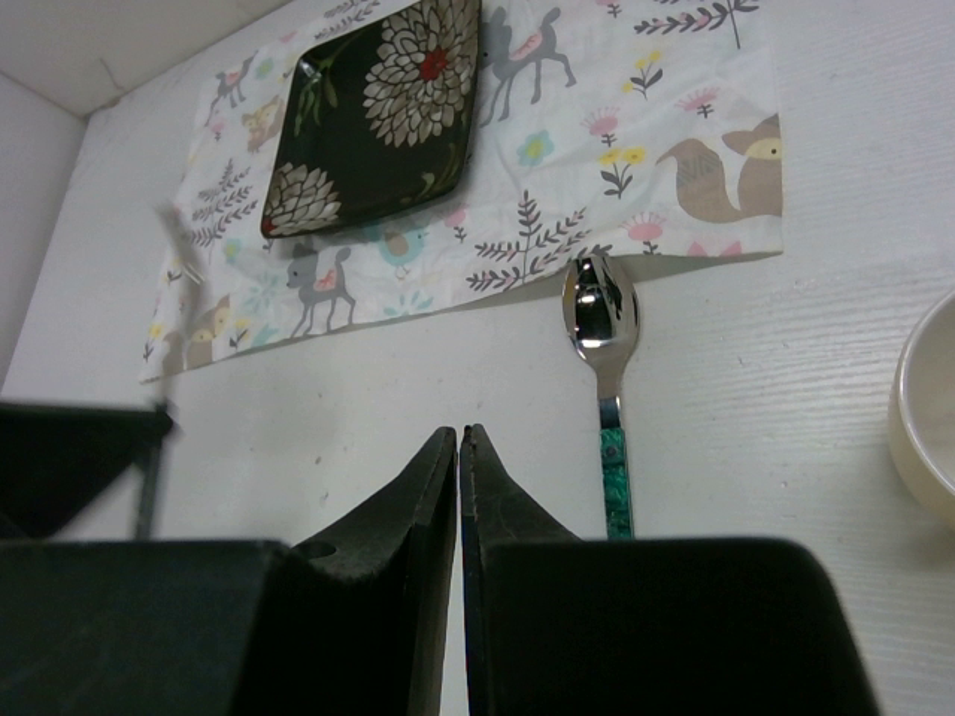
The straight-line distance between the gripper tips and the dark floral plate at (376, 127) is 38.8 cm.
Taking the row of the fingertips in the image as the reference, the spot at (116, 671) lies below it.
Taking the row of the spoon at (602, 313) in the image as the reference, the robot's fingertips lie below it.
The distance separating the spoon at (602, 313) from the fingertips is 18.0 cm.
